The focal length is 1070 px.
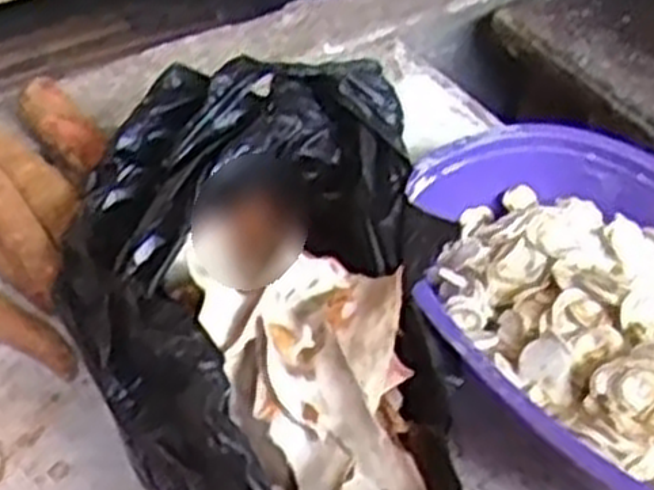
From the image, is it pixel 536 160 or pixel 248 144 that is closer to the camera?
pixel 248 144

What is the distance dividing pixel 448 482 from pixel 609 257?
19.9 centimetres

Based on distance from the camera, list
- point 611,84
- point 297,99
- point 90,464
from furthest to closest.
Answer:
1. point 611,84
2. point 297,99
3. point 90,464

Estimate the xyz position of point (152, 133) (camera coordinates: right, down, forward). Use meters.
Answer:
(-0.106, -0.067, 0.645)

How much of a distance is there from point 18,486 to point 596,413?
307 millimetres

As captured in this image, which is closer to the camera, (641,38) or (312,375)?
(312,375)

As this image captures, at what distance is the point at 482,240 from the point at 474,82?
0.302 m

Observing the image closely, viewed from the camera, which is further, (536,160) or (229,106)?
(536,160)

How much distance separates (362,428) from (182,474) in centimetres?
8.7

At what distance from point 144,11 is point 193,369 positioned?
128.6 cm

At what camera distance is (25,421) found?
596 millimetres

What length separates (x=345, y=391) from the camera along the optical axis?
52.5 cm

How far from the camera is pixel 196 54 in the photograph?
848 mm

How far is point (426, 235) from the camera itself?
1.981ft

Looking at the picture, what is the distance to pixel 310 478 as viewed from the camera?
0.501 m

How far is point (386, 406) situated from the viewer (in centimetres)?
58.3

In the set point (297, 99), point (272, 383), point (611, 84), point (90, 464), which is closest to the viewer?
point (272, 383)

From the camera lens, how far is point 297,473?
1.661 ft

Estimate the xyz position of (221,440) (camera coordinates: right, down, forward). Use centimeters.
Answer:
(-4.6, 8.6, 47.6)

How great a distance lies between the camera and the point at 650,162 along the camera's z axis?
0.685m

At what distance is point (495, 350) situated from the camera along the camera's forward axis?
0.624m

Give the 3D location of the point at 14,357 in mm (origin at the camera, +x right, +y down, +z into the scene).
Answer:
(-184, 66, 629)

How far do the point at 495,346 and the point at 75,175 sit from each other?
299 mm
